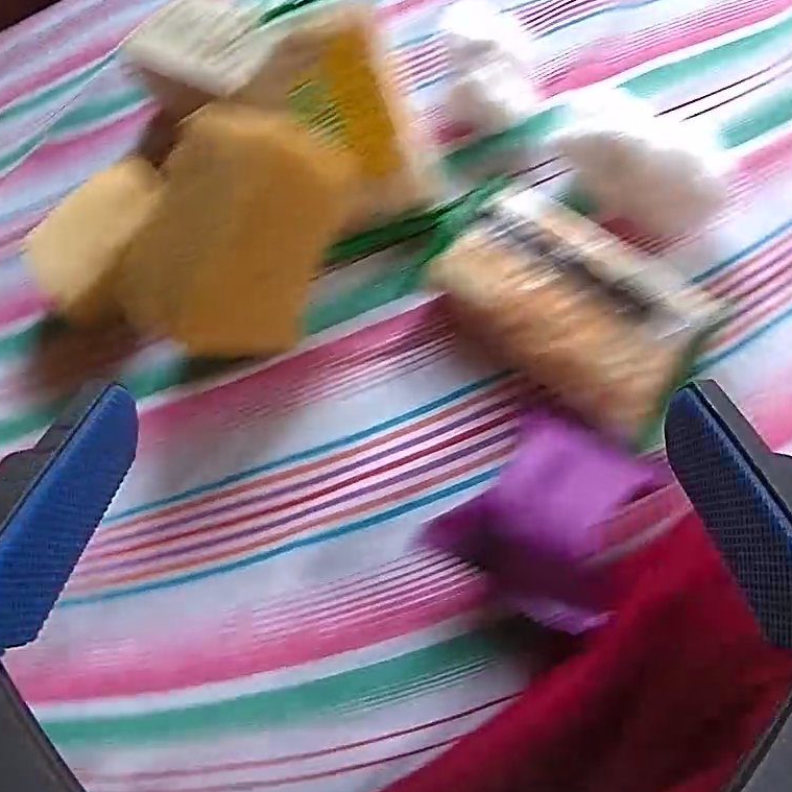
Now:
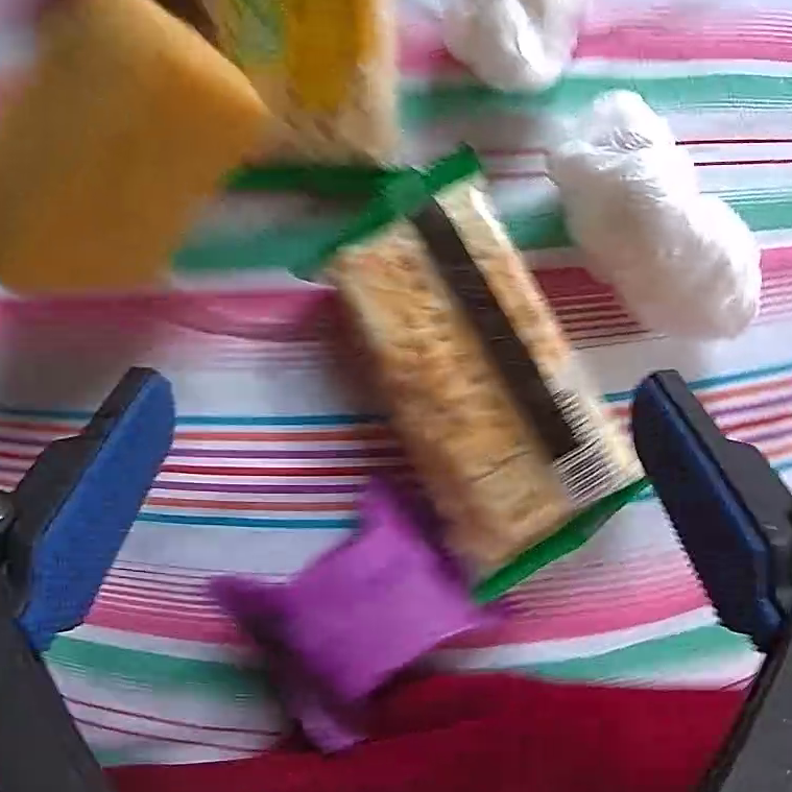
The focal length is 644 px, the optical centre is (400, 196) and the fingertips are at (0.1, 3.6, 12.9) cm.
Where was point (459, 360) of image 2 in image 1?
[551, 286]
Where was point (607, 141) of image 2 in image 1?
[587, 121]
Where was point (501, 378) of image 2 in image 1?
[587, 284]
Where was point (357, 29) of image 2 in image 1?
[388, 118]
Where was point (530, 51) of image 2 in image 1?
[511, 96]
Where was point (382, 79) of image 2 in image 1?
[416, 148]
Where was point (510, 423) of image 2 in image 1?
[608, 311]
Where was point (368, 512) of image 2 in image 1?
[523, 433]
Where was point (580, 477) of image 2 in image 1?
[668, 325]
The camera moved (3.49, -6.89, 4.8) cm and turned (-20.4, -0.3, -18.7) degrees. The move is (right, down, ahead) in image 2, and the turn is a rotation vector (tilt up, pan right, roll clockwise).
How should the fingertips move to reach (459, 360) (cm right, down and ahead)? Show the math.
Same point in image 1: (551, 286)
Lens distortion: small
Without the rotation = (551, 286) rotated by (20.4, 0.3, 18.7) degrees = (555, 103)
Disparity in y = 103 − 360 = -257 px
Pixels from centre = 103 − 196 = -93 px
Depth = (focal length × move down − pixels from centre × move ahead) / disparity = (644 × (-6.89) − (-93) × 4.8) / (-257) = (-4437.16 − (-446.4)) / (-257) = -3990.76 / (-257) = 15.5 cm
Right of the camera = (x − centre x) × depth / focal length = (459 − 400) × 15.5 / 644 = 1.4 cm
Down from the camera = (y − centre y) × depth / focal length = (360 − 196) × 15.5 / 644 = 3.9 cm
From the fingertips = (right, down, depth) − fingertips = (1.4, 3.9, 15.5) − (0.1, 3.6, 12.9) = (1.3, 0.3, 2.6) cm
Between the fingers? no
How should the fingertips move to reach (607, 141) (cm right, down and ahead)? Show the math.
Same point in image 1: (587, 121)
Lens distortion: small
Without the rotation = (587, 121) rotated by (20.4, 0.3, 18.7) degrees = (664, -53)
Disparity in y = -53 − 141 = -194 px
Pixels from centre = -53 − 196 = -249 px
Depth = (focal length × move down − pixels from centre × move ahead) / disparity = (644 × (-6.89) − (-249) × 4.8) / (-194) = (-4437.16 − (-1195.2)) / (-194) = -3241.96 / (-194) = 16.7 cm
Right of the camera ≈ 5.6 cm
Down from the camera ≈ -1.5 cm
From the fingertips = (right, down, depth) − fingertips = (5.6, -1.5, 16.7) − (0.1, 3.6, 12.9) = (5.5, -5.1, 3.8) cm
Between the fingers? no
